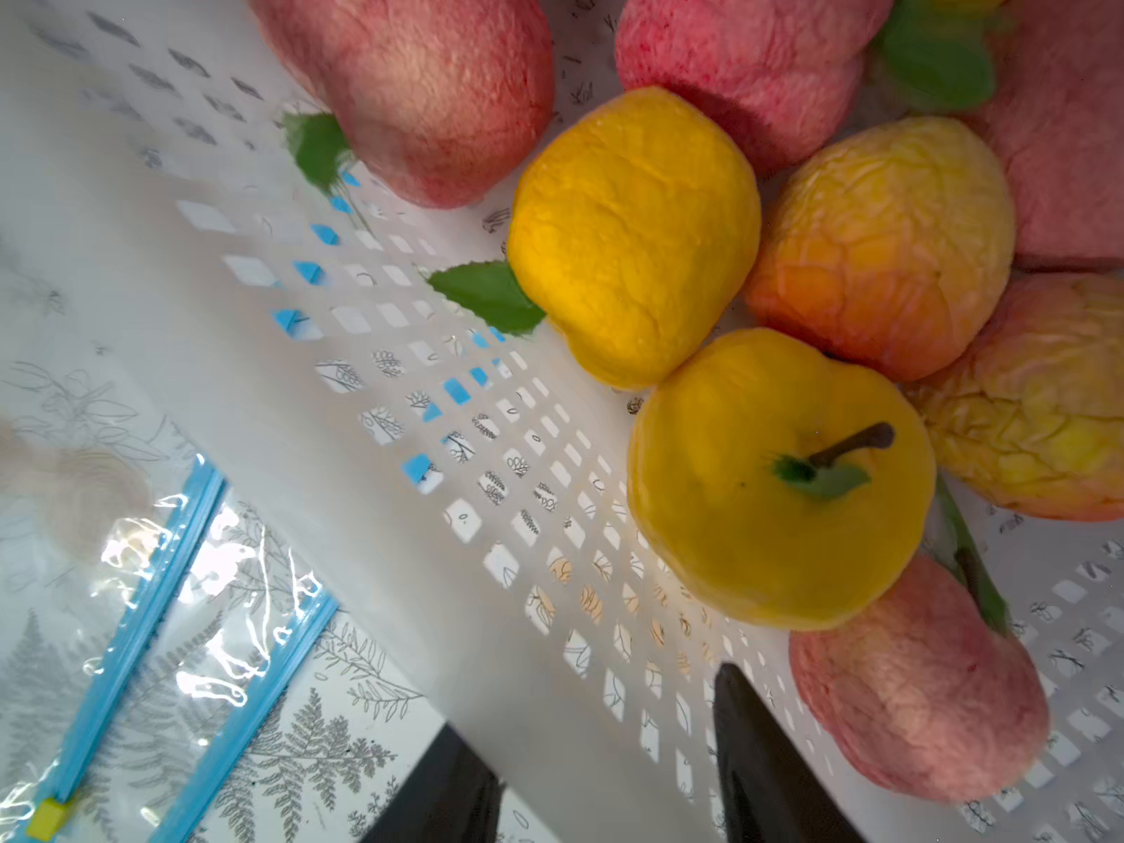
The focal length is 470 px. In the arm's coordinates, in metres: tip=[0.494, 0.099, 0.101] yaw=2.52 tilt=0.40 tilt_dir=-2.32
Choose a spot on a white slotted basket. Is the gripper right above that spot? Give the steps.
White slotted basket: at (603, 644)
Going straight down, the gripper lands at: (593, 547)
Offset right in the picture ≈ -0.001 m
Offset up in the picture ≈ 0.014 m (as if seen from straight overhead; perspective puts the point's pixel below the landing spot)
Picture right, in the arm's axes = (cos(yaw), sin(yaw)) = (cos(2.52), sin(2.52)) = (-0.813, 0.582)
Picture up, in the arm's axes = (-sin(yaw), cos(yaw)) = (-0.582, -0.813)
Move = offset right * picture right + offset up * picture up = -0.001 * (-0.813, 0.582) + 0.014 * (-0.582, -0.813) = (-0.007, -0.012) m
Goal = tip + move = (0.494, 0.099) + (-0.007, -0.012) = (0.487, 0.087) m
Distance to move = sqrt((-0.007)^2 + (-0.012)^2) = 0.014 m
Lined up (within 0.02 m)? 0.014 < 0.02, so yes
